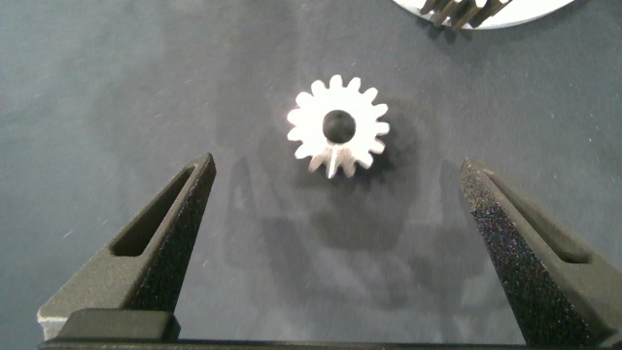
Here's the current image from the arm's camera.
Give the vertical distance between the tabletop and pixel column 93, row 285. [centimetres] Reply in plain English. Pixel column 93, row 285 is 10.0cm above the tabletop.
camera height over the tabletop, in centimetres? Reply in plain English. The camera is 16.3cm above the tabletop.
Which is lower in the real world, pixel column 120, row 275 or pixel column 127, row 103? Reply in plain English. The one that's lower is pixel column 127, row 103.
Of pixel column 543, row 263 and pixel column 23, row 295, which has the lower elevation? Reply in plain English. The one that's lower is pixel column 23, row 295.
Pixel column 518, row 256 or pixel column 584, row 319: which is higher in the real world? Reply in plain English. Of pixel column 518, row 256 and pixel column 584, row 319, pixel column 584, row 319 is higher.
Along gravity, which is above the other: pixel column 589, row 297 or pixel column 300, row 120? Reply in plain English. The one that's higher is pixel column 589, row 297.
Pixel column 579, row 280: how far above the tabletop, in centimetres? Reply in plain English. Pixel column 579, row 280 is 9.0cm above the tabletop.
